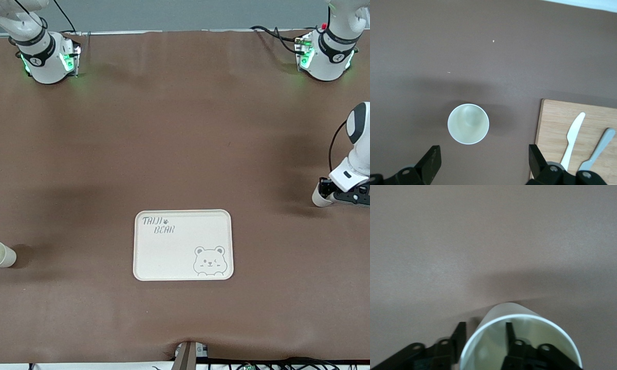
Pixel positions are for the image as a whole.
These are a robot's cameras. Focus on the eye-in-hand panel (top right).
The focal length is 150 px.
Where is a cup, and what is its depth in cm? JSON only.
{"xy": [468, 123], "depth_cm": 35.4}
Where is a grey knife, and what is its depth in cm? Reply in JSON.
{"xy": [599, 148], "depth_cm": 35.3}
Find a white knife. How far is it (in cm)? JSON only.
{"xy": [572, 137], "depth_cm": 35.0}
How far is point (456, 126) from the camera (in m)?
0.309
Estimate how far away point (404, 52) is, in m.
0.341
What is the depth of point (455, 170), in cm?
35.8
